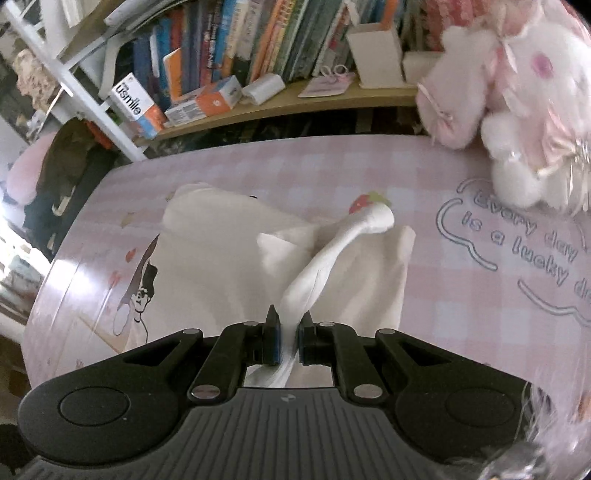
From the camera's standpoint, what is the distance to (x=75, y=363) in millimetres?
305

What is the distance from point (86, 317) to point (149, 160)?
0.36m

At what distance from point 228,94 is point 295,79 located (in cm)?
10.8

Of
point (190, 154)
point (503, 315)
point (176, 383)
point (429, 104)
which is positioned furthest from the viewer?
point (190, 154)

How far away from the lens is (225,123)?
0.40m

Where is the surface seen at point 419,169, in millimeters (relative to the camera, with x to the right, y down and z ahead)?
(130, -75, 240)

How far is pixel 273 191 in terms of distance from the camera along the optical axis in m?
0.31

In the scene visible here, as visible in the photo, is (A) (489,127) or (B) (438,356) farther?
(A) (489,127)

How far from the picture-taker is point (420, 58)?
0.22 metres

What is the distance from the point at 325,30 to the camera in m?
0.27

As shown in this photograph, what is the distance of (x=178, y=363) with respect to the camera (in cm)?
6.5

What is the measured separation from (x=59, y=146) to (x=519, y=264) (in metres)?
0.92

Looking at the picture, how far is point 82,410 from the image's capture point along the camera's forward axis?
0.04 meters

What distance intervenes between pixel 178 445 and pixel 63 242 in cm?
80.7

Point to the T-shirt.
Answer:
[222,259]

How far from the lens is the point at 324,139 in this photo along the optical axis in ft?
1.05

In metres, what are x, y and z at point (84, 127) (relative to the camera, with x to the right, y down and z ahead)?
(-0.537, -0.316, 0.539)
